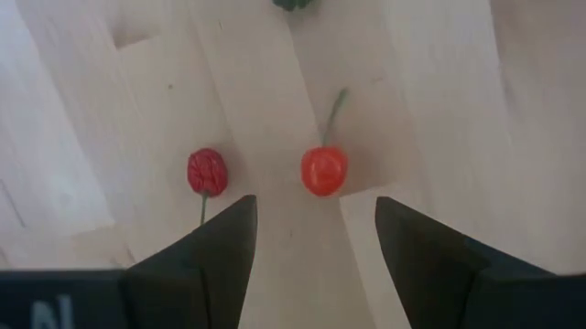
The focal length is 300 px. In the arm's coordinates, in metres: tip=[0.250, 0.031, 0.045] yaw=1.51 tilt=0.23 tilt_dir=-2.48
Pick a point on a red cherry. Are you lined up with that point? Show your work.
Red cherry: pixel (322, 171)
Spot straight below the gripper: (326, 188)
Offset right in the image: about -0.002 m
Offset up in the image: about 0.009 m
Image right, in the arm's axes = (cos(yaw), sin(yaw)) = (cos(1.51), sin(1.51)) = (0.061, 0.998)
Image up, in the arm's axes = (-sin(yaw), cos(yaw)) = (-0.998, 0.061)
Move = offset right * image right + offset up * image up = -0.002 * (0.061, 0.998) + 0.009 * (-0.998, 0.061) = (-0.009, -0.001) m
Goal = tip + move = (0.250, 0.031) + (-0.009, -0.001) = (0.241, 0.030) m
Distance to move = sqrt((-0.009)^2 + (-0.001)^2) = 0.009 m
Lined up (within 0.02 m)? 0.009 < 0.02, so yes
